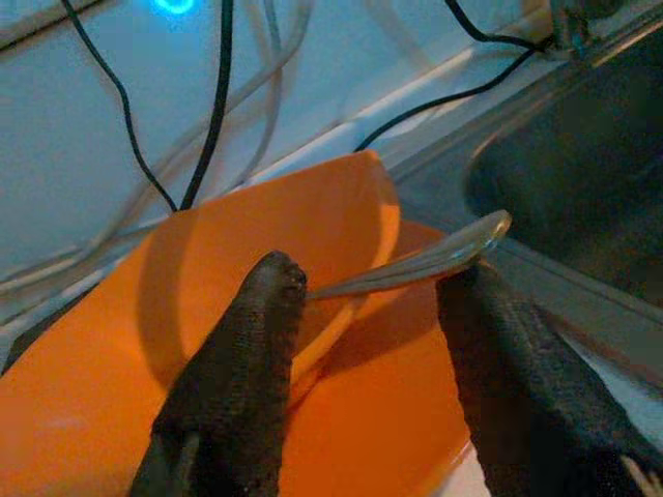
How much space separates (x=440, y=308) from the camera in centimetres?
9.6

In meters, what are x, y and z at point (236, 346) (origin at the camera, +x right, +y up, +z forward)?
(-0.016, -0.015, 0.068)

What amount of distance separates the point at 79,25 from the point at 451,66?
0.297m

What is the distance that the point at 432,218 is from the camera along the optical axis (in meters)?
0.273

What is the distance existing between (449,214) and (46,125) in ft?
0.934

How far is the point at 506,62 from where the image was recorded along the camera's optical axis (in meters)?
0.392

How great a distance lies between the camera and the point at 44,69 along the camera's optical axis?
0.282 m

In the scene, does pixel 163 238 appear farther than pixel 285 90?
No

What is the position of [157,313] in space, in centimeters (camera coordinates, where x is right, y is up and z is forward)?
(-10.3, -3.6, 24.5)

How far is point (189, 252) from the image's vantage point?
0.857 feet

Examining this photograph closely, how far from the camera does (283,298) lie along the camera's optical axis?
0.087 meters

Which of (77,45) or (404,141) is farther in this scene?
(404,141)

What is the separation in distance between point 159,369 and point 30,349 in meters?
0.061

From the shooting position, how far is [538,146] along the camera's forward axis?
0.327 meters

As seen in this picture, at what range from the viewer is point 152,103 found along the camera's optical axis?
0.306 metres

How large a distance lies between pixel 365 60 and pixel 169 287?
25.1 centimetres

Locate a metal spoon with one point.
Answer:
[415,264]

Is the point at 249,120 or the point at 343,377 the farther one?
the point at 249,120
